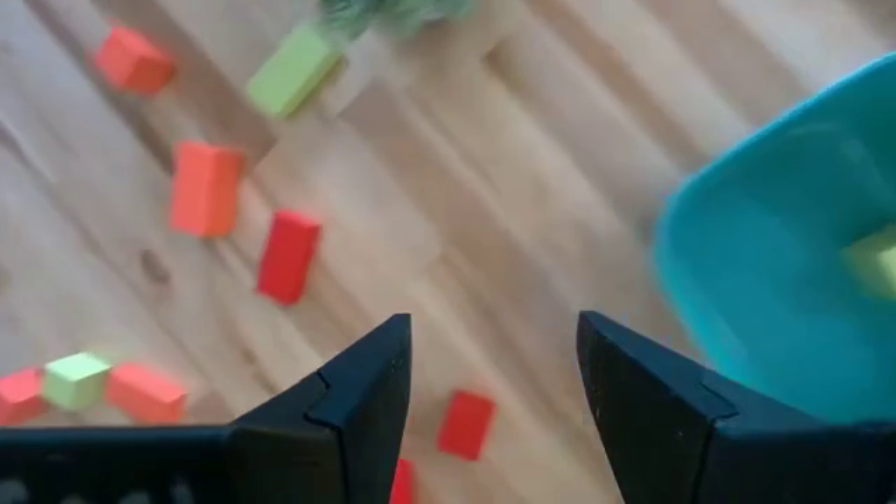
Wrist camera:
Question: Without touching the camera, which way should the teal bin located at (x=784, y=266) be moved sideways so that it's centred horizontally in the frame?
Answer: Left

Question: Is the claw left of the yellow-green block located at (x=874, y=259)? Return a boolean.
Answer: True

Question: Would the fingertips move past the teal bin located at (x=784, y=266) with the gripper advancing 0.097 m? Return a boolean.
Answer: False

